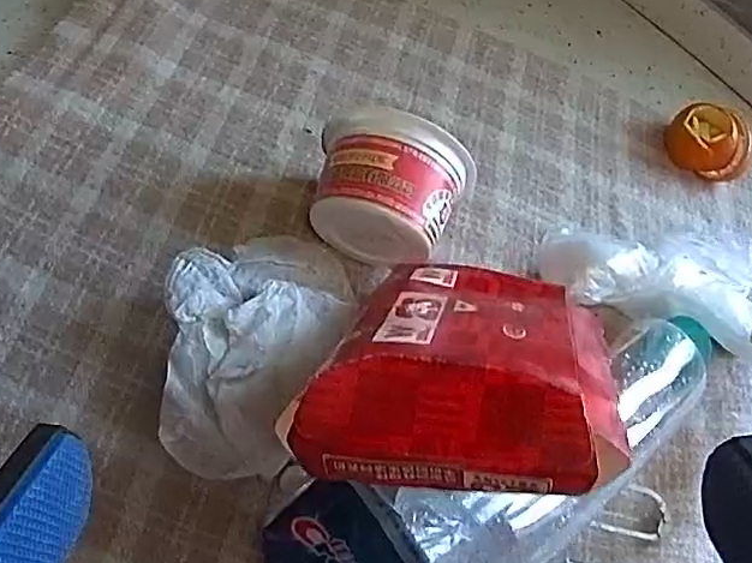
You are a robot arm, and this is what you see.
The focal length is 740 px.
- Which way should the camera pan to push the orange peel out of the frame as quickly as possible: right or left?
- left
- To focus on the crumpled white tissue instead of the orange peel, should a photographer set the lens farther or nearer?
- nearer
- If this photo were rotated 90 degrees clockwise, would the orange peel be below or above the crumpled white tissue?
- below
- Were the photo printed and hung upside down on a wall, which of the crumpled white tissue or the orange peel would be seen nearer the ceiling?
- the crumpled white tissue
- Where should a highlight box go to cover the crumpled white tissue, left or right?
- left
